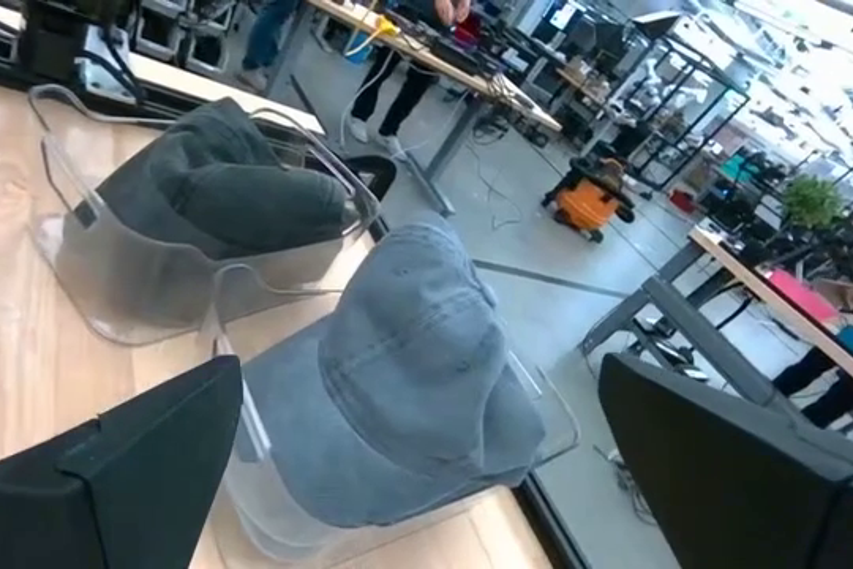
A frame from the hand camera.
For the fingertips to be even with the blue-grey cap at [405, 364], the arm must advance 17.1 centimeters.
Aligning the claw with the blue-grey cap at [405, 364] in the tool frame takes 1.1 centimeters right and 9.3 centimeters down.
